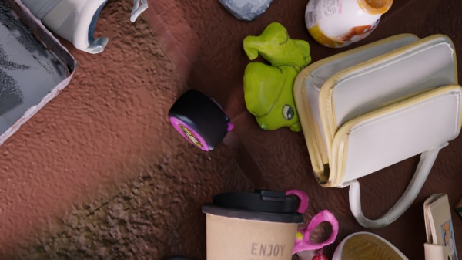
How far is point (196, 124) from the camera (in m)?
0.638
